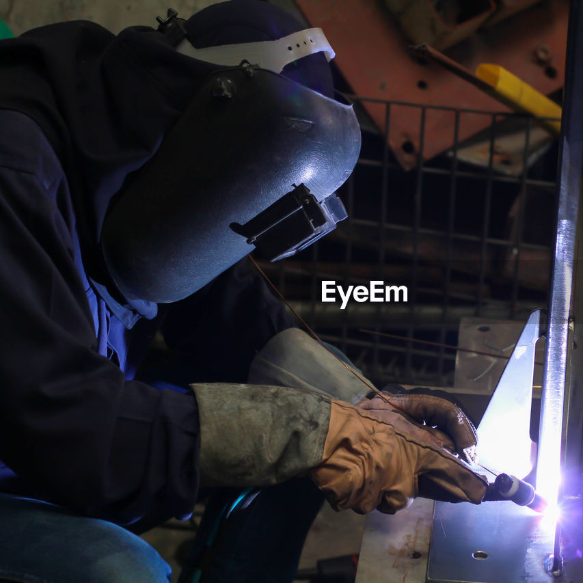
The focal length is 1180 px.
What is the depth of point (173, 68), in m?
1.288
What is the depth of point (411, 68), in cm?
190.3
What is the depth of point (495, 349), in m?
1.732
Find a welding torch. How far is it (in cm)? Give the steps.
Position in the image: (515, 493)
Edge pixels: (491, 484), (547, 504)
Size in the image = sqrt((547 - 491)^2 + (504 - 484)^2) = 59 px
Physical size: about 6.5 cm
Distance from the camera = focal length * physical size / size in the image = 1180 * 6.5 / 59 = 130.0 cm
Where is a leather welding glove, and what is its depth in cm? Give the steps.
Position in the image: (323, 449)
Edge pixels: (200, 420), (486, 486)
Size in the image = sqrt((486 - 200)^2 + (486 - 420)^2) = 294 px
Physical size: about 32.1 cm
Distance from the camera = focal length * physical size / size in the image = 1180 * 32.1 / 294 = 128.8 cm
